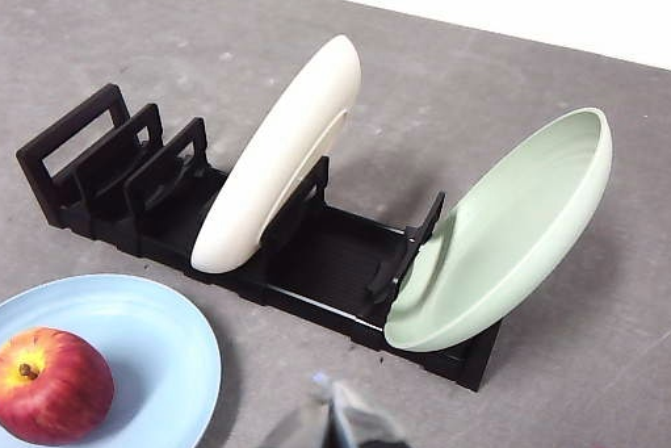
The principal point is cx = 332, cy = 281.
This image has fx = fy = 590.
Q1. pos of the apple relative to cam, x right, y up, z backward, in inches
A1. [-6.6, -2.4, -13.9]

